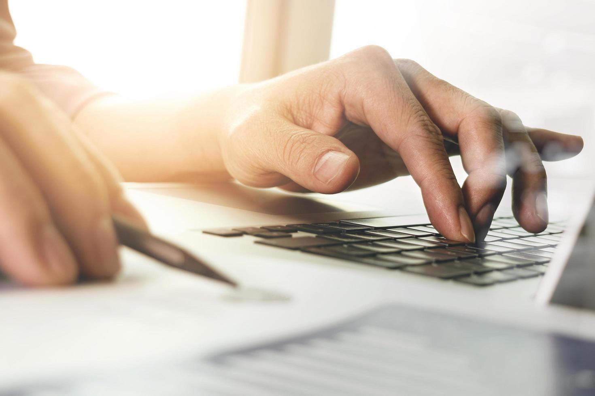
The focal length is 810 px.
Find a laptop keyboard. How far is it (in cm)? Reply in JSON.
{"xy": [417, 246], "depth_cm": 47.7}
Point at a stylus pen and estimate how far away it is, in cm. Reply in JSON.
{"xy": [164, 250], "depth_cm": 32.9}
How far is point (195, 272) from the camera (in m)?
0.327
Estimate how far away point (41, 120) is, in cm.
32.9
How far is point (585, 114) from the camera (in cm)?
69.5
